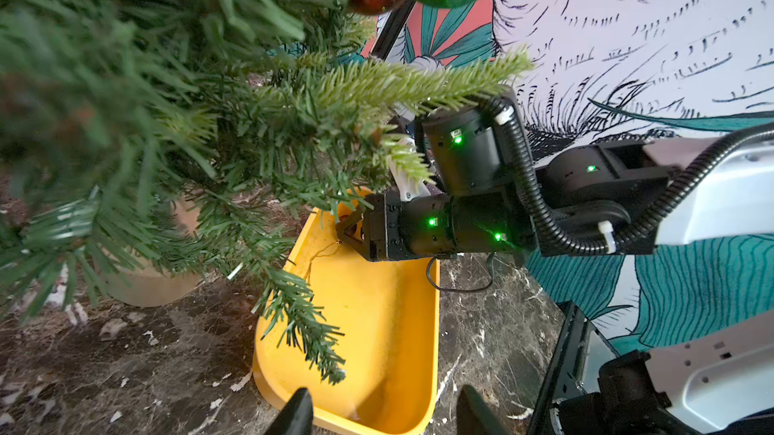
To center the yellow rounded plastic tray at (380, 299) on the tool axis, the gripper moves 0.4 cm to the left and 14.6 cm down.
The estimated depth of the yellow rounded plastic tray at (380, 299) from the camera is 36.9 cm.
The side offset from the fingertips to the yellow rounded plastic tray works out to 0.4 cm to the left.
